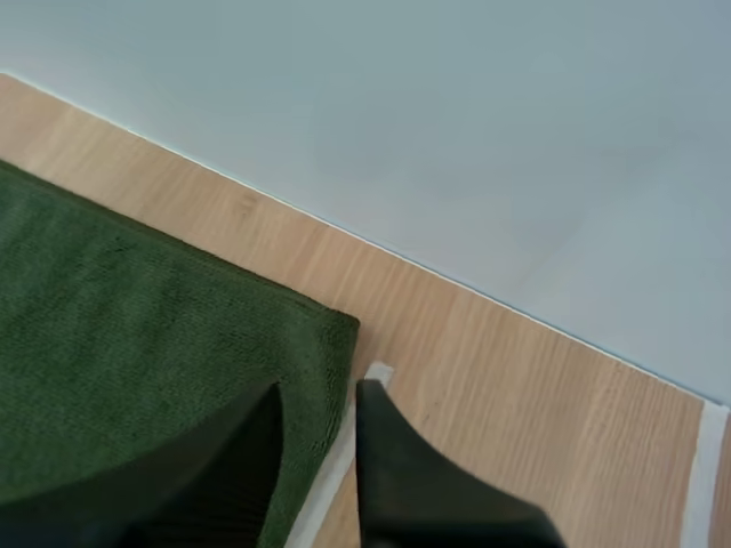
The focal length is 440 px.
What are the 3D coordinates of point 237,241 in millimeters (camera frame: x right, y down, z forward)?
(-73, -20, 243)

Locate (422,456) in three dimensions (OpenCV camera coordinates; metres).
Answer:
(0.009, 0.031, 0.076)

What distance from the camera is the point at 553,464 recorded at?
0.21 m

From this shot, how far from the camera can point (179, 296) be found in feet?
0.74

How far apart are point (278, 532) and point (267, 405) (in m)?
0.12

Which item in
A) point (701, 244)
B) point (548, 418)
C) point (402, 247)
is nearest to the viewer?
point (701, 244)

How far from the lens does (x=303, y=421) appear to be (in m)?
0.21

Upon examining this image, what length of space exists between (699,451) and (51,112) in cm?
40.6

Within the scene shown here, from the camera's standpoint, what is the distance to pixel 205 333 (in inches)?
8.65

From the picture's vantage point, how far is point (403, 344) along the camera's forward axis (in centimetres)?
22.4

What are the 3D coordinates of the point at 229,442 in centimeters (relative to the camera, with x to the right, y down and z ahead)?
(-2.3, 2.7, 7.3)

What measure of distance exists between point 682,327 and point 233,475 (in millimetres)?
215

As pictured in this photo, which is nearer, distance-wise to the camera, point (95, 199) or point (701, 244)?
point (701, 244)

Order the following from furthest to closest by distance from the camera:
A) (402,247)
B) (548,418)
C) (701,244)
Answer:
(402,247) → (548,418) → (701,244)

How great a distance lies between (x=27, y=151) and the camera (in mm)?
260

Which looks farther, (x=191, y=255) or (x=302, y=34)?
(x=191, y=255)

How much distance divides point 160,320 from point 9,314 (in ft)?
0.25

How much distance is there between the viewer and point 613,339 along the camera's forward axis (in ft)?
0.73

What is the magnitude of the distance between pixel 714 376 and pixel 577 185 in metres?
0.12

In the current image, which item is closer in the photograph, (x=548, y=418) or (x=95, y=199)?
(x=548, y=418)

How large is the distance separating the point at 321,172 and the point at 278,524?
0.17m

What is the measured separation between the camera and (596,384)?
0.22m

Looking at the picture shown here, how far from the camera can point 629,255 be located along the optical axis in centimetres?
20.0
